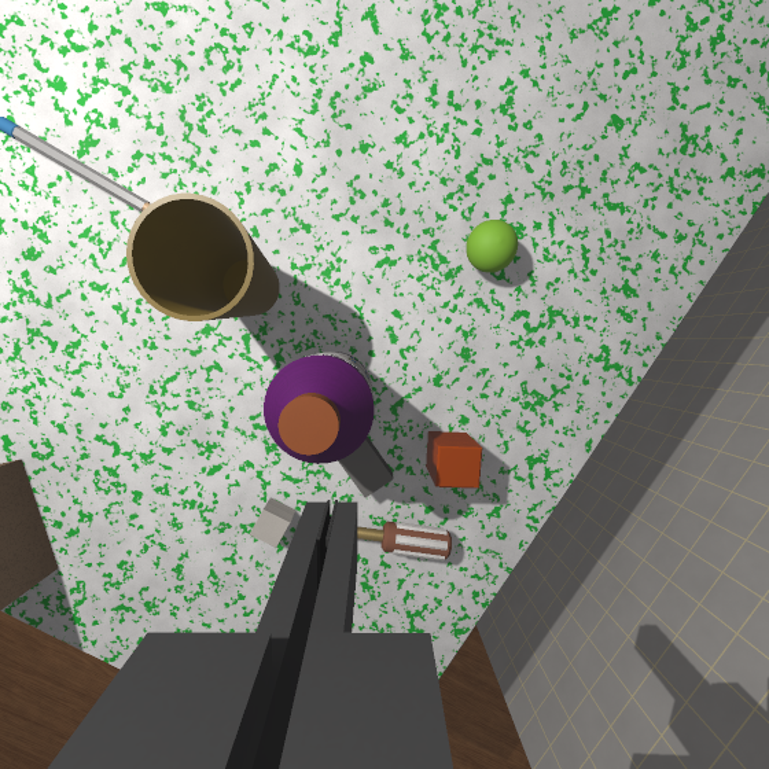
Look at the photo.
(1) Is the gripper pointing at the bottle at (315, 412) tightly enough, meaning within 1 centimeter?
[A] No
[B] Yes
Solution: [A]
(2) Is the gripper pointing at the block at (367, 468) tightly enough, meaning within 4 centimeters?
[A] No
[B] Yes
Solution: [A]
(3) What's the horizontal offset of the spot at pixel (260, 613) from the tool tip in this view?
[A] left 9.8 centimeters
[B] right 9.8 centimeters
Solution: [A]
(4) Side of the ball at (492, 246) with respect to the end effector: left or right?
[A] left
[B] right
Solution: [B]
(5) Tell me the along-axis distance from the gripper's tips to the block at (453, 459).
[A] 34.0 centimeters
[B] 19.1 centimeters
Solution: [B]
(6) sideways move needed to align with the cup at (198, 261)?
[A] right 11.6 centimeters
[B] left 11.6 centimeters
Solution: [B]
